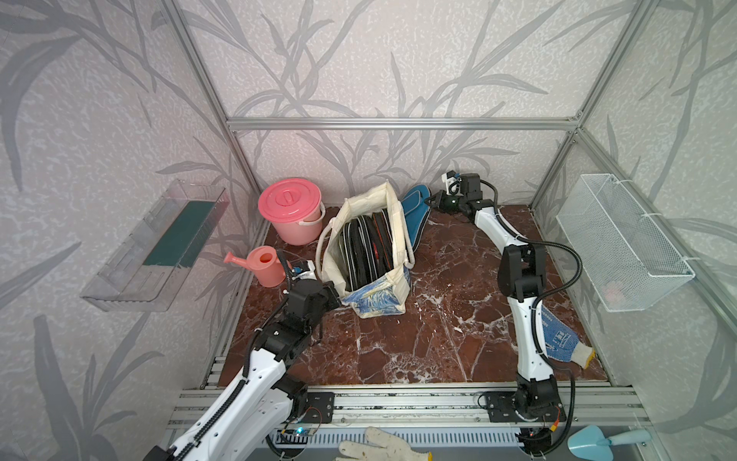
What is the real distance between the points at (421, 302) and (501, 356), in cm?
28.2
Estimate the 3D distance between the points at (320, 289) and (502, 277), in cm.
42.5
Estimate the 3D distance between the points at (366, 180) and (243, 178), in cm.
48.1
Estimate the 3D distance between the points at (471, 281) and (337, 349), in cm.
50.6
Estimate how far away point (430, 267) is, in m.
1.04
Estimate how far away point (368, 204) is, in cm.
93.5
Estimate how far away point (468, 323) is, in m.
0.90
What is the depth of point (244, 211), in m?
1.13
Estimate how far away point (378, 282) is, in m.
0.74
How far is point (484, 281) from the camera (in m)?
1.00
